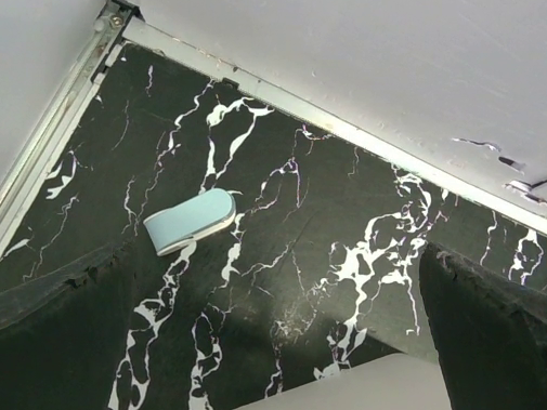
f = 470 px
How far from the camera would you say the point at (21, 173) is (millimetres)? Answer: 369
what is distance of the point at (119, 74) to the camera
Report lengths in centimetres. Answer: 37.3
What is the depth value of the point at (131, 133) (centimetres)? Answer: 36.5
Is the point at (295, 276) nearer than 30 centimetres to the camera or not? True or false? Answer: False
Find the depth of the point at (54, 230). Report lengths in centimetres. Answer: 34.5
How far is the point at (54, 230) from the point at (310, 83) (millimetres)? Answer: 224
